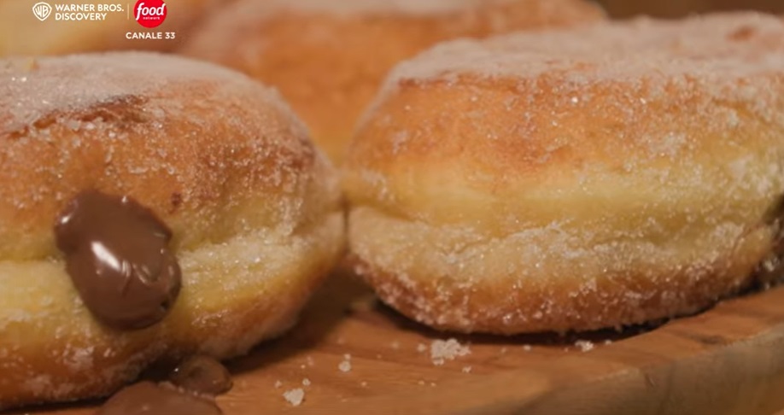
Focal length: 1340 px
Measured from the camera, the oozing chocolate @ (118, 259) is 24.0cm away.
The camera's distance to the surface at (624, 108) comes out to 27.3cm.
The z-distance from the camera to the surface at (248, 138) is 27.2cm.
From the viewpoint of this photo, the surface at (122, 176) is 24.9cm away.
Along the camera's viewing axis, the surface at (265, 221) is 27.1cm out.
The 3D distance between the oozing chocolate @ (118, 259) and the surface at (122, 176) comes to 1.8cm.
